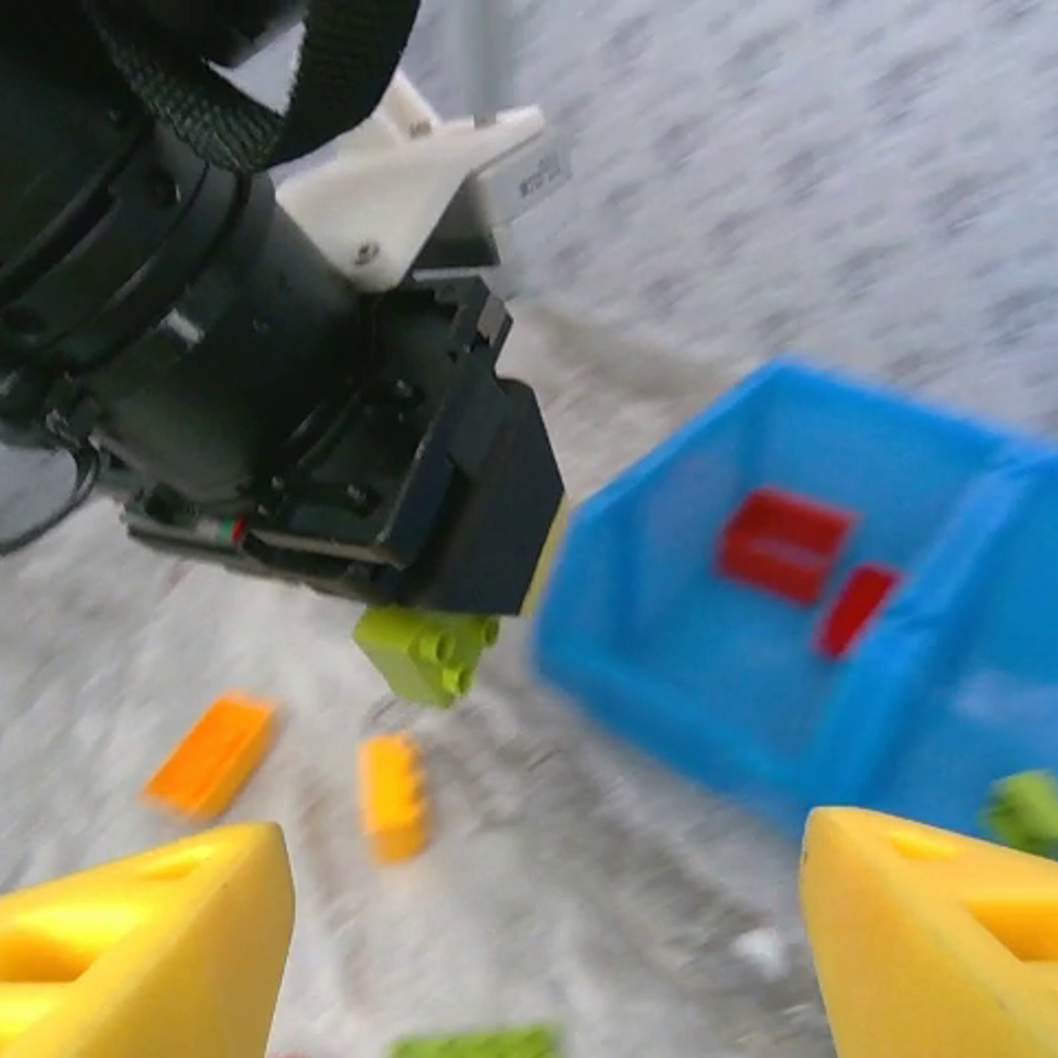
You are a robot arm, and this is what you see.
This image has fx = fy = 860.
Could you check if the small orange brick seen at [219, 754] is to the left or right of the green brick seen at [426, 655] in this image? left
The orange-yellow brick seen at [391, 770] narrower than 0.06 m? yep
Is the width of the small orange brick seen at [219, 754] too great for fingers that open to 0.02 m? yep
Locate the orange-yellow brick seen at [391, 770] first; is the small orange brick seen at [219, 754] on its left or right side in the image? left
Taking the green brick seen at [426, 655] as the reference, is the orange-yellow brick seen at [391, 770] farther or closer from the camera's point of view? farther
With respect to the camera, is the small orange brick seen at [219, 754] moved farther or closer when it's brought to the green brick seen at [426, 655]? closer
